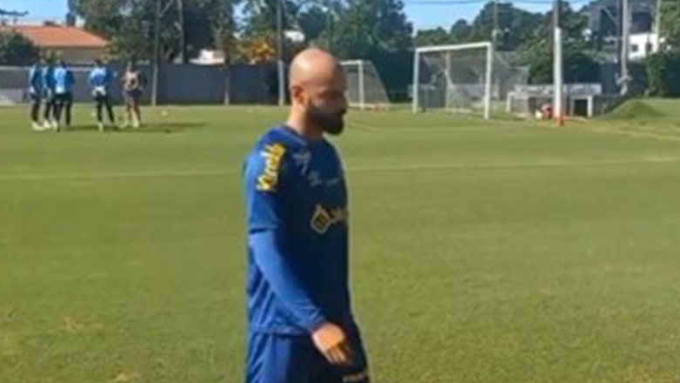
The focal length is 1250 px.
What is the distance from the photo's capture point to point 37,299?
8.89m

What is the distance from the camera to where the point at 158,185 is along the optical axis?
17051 mm

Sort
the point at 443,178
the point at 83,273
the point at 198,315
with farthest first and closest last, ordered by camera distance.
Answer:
1. the point at 443,178
2. the point at 83,273
3. the point at 198,315

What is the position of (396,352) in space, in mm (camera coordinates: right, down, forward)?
(333, 938, 7274)

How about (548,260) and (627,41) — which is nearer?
(548,260)

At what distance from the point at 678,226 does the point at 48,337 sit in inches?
285

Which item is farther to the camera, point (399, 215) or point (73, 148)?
point (73, 148)

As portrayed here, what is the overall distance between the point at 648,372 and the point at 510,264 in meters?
3.50

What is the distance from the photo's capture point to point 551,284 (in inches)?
367

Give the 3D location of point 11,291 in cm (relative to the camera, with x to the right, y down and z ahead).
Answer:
(-242, 74, 924)

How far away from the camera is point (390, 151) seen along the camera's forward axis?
24.5m

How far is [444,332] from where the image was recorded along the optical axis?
7.75 m

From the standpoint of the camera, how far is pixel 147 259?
34.8 ft

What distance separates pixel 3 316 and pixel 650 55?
71731 mm

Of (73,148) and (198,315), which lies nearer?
(198,315)

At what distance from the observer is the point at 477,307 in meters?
8.47

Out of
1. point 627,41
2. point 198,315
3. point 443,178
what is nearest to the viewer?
point 198,315

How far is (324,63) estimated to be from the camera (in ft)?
13.2

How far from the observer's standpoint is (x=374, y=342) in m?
7.50

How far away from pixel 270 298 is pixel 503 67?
1667 inches

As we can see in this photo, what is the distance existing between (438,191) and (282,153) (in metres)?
12.5

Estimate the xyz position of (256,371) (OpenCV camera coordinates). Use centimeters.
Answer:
(-28, 60, 417)

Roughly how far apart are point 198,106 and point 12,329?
51.3m
